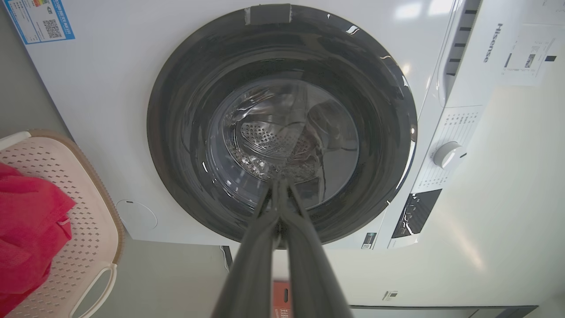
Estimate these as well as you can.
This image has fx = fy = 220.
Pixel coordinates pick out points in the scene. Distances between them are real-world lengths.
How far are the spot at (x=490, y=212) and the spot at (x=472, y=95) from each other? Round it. About 18in, straight-line.
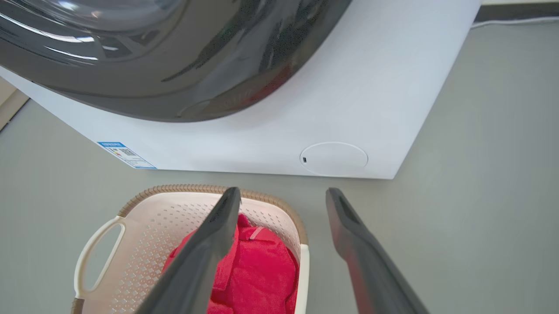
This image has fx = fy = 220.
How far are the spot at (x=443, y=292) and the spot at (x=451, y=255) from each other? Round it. About 2in, straight-line.
